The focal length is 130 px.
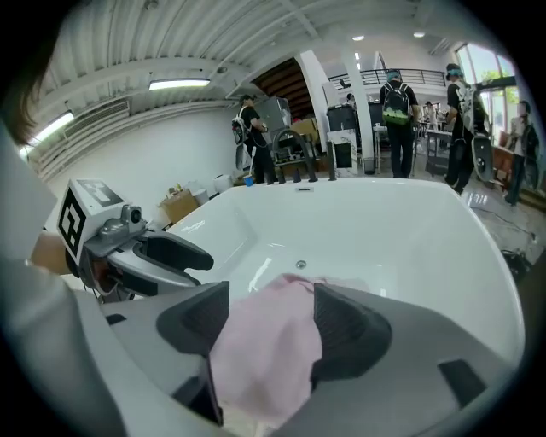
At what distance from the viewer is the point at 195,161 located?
2.921m

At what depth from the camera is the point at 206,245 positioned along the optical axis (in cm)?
87.6

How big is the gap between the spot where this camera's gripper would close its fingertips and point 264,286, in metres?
0.729

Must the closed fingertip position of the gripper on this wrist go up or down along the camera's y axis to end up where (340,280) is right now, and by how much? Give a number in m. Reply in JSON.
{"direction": "down", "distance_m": 0.282}

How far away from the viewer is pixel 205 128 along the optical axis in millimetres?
2916

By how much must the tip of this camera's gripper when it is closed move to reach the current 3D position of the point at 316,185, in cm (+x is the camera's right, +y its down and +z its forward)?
(25.3, -23.7, 52.7)

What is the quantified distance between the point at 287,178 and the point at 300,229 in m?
2.299

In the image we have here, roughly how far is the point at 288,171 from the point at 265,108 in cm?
176.8

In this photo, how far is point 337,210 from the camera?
0.627 m

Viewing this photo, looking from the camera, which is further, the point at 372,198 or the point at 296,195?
the point at 296,195

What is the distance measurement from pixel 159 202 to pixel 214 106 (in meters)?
3.031

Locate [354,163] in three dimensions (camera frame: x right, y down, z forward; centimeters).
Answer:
(141.6, -96.1, 181.5)

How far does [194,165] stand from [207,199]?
104.9 cm

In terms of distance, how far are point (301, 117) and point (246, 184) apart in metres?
3.846

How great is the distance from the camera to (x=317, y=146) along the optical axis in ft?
8.754

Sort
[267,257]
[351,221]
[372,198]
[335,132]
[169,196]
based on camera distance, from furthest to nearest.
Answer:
[169,196]
[335,132]
[267,257]
[351,221]
[372,198]

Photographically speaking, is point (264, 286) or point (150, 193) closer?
point (264, 286)

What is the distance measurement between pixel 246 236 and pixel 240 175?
3564 mm

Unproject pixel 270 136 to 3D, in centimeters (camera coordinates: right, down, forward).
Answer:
(3.2, -220.5, 302.5)

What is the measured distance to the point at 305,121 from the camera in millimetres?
2198

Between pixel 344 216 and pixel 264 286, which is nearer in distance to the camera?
pixel 344 216

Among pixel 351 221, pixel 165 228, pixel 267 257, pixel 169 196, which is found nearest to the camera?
pixel 351 221

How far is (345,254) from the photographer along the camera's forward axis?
0.694 metres

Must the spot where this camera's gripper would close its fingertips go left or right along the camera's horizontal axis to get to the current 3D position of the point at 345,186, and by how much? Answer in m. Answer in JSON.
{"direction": "right", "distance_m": 0.374}

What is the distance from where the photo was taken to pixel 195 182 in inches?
114.12

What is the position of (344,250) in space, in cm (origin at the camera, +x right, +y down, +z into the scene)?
(44.2, 17.6, 69.1)

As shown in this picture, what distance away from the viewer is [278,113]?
254.9cm
